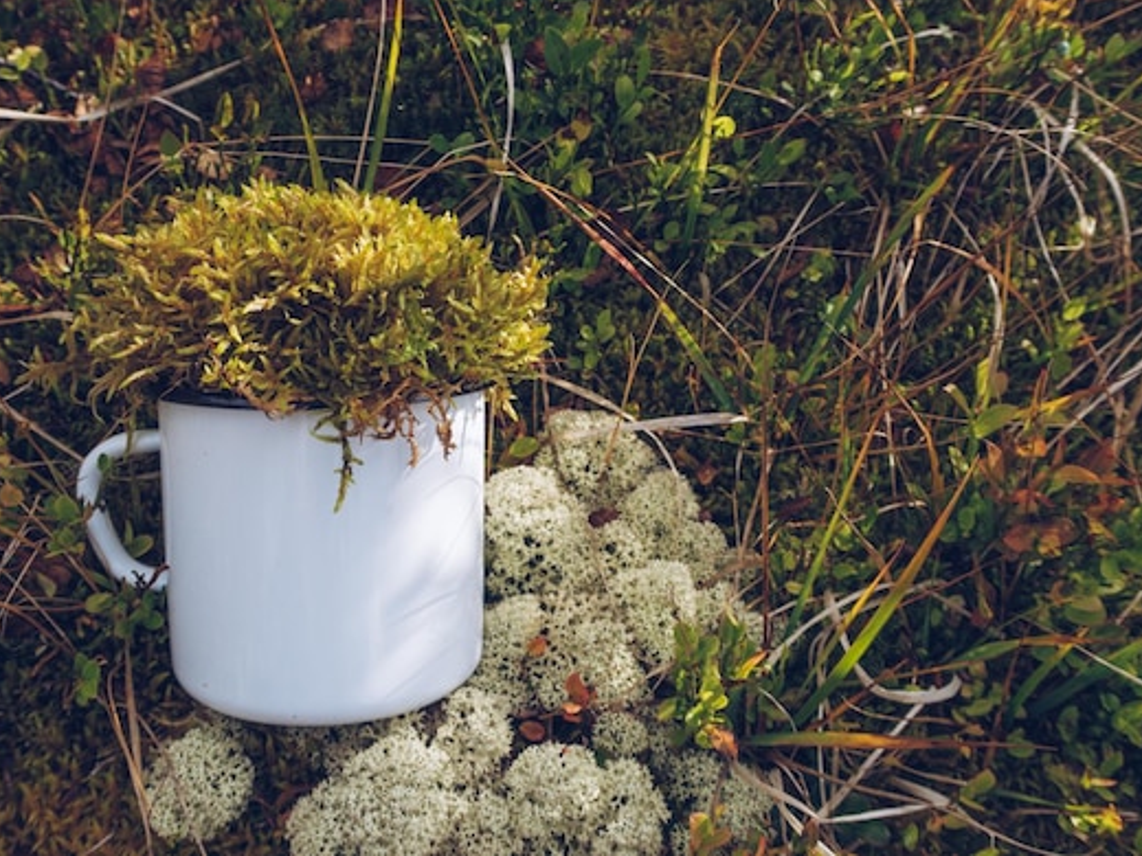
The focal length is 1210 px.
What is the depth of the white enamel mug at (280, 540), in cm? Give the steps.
Edges: (86, 533), (484, 533)
Physical span ≈ 9.3 cm
Apparent span = 484 − 86 = 398 px
Depth = focal length × physical span / apparent span = 1210 × 9.3 / 398 = 28.3 cm
